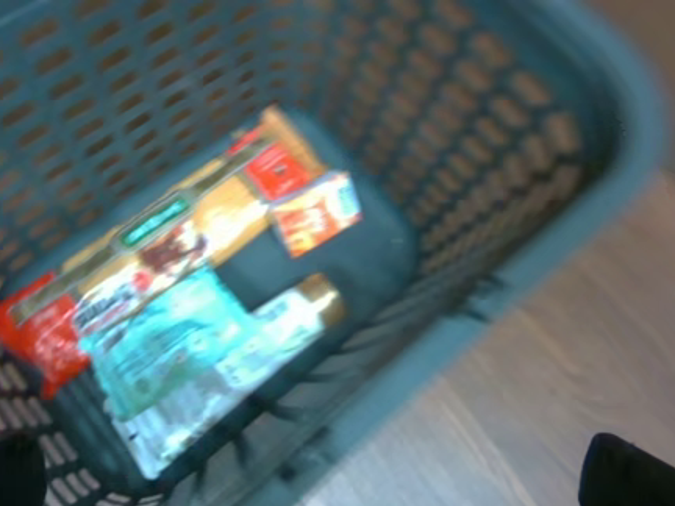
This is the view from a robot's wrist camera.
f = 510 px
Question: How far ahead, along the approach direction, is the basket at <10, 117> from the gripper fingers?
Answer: Estimated 258 millimeters.

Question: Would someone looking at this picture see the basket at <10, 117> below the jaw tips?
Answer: No.

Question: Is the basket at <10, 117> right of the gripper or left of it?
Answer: Looks like left.

